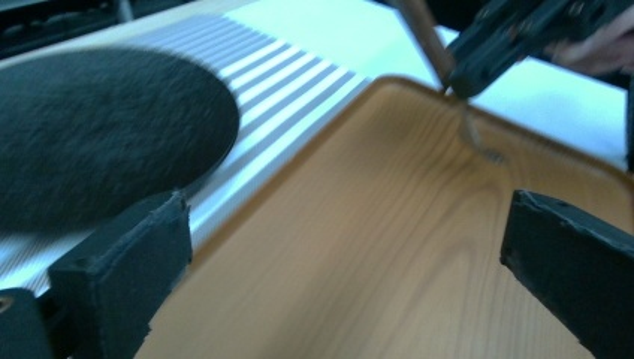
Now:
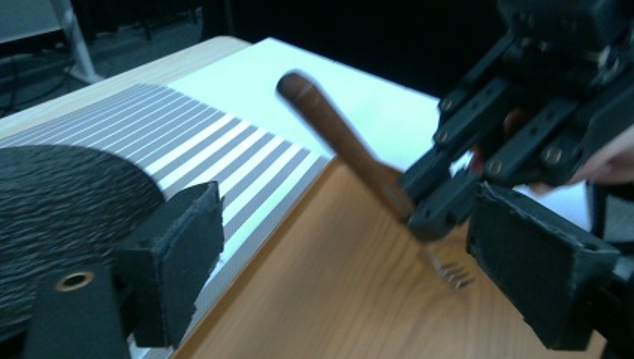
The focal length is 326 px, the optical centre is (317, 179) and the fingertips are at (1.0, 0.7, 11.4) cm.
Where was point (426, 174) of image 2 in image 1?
[469, 41]
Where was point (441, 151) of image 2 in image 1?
[482, 23]
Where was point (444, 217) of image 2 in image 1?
[480, 70]
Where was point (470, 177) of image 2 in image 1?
[504, 35]
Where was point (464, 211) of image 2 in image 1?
[496, 66]
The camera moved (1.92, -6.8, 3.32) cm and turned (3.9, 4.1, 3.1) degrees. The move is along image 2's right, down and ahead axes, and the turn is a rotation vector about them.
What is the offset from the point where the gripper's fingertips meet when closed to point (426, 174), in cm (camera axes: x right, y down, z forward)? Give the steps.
Match in image 1: (469, 41)
Lens distortion: small
Corrected for the turn = (469, 41) rotated by (-3.9, -4.1, -3.1) degrees = (431, 63)
Disparity in y = 63 - 174 = -111 px
Pixels from centre = 63 - 179 = -116 px
Depth = (focal length * move down - pixels from centre * move ahead) / disparity = (326 * (-6.8) - (-116) * 3.32) / (-111) = (-2216.8 - (-385.12)) / (-111) = -1831.68 / (-111) = 16.5 cm
Right of the camera = (x - centre x) * depth / focal length = (426 - 317) * 16.5 / 326 = 5.5 cm
Down from the camera = (y - centre y) * depth / focal length = (174 - 179) * 16.5 / 326 = -0.3 cm
From the fingertips = (right, down, depth) - fingertips = (5.5, -0.3, 16.5) - (1.0, 0.7, 11.4) = (4.5, -1.0, 5.1) cm
If I closed now, would that point be between the fingertips? no
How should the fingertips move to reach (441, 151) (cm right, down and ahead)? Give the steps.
Match in image 1: (482, 23)
Lens distortion: small
Corrected for the turn = (482, 23) rotated by (-3.9, -4.1, -3.1) degrees = (442, 46)
Disparity in y = 46 - 151 = -105 px
Pixels from centre = 46 - 179 = -133 px
Depth = (focal length * move down - pixels from centre * move ahead) / disparity = (326 * (-6.8) - (-133) * 3.32) / (-105) = (-2216.8 - (-441.56)) / (-105) = -1775.24 / (-105) = 16.9 cm
Right of the camera = (x - centre x) * depth / focal length = (441 - 317) * 16.9 / 326 = 6.4 cm
Down from the camera = (y - centre y) * depth / focal length = (151 - 179) * 16.9 / 326 = -1.5 cm
From the fingertips = (right, down, depth) - fingertips = (6.4, -1.5, 16.9) - (1.0, 0.7, 11.4) = (5.4, -2.2, 5.5) cm
If I closed now, would that point be between the fingertips? no
